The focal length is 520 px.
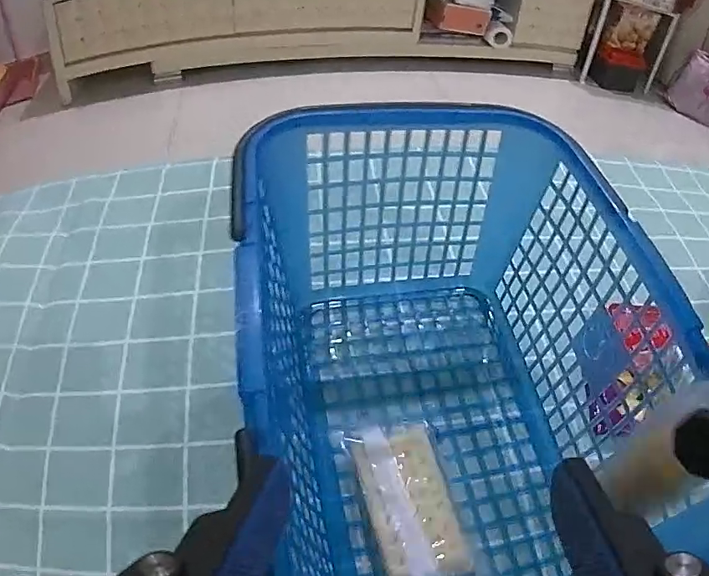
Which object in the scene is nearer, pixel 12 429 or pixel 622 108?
pixel 12 429

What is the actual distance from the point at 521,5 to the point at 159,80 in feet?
3.792

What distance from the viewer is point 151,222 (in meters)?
0.382

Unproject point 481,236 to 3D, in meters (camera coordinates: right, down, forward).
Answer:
(0.079, -0.033, 0.315)

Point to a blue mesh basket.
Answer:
[577, 287]

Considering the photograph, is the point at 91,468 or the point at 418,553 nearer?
the point at 418,553

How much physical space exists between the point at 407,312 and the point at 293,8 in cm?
132.7

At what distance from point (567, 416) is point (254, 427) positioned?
18.5 cm

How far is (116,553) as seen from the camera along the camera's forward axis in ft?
0.724

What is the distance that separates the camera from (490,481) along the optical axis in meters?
0.259

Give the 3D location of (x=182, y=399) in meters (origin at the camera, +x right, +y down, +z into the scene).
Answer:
(-0.102, 0.063, 0.283)

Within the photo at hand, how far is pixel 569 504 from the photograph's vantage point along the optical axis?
9.1 cm

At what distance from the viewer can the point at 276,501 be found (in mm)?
104

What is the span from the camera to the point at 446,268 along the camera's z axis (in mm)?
331

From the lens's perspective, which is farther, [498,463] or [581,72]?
[581,72]

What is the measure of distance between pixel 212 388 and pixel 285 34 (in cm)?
138.3

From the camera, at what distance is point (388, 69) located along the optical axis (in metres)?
1.504

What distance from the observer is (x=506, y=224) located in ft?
0.981
